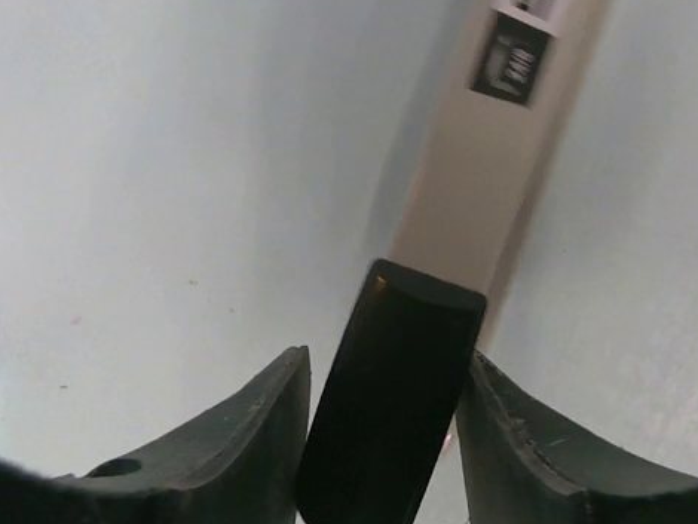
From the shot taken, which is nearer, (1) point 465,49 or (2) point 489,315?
(1) point 465,49

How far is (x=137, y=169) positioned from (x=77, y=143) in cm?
2.5

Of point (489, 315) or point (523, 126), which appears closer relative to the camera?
point (523, 126)

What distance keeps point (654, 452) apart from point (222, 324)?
138 mm

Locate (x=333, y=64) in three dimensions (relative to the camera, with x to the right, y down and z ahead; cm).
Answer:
(-0.4, -5.8, 17.5)

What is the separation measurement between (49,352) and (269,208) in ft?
0.346

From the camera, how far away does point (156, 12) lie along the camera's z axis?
19.1 cm

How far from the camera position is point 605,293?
15.6 centimetres

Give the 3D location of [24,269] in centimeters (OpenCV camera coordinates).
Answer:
(-11.8, 0.3, 21.8)

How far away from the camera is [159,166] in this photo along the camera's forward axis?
0.196 metres

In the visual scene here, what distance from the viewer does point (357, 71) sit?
0.566 feet

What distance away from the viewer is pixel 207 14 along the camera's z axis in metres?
0.186

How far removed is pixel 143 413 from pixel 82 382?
2.7 centimetres

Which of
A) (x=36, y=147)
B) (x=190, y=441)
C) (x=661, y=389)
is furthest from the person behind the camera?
(x=36, y=147)

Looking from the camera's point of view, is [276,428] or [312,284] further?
[312,284]

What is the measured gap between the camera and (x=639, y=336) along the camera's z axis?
15.5 centimetres

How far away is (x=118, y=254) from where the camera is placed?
0.205m

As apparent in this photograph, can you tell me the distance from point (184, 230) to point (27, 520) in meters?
0.161

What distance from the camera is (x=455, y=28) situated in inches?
6.40

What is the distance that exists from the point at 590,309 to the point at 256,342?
0.104 metres

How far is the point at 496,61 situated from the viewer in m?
0.122

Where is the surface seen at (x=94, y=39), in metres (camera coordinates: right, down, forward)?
(-0.083, -0.073, 0.199)

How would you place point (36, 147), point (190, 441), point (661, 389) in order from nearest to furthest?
point (190, 441) → point (661, 389) → point (36, 147)
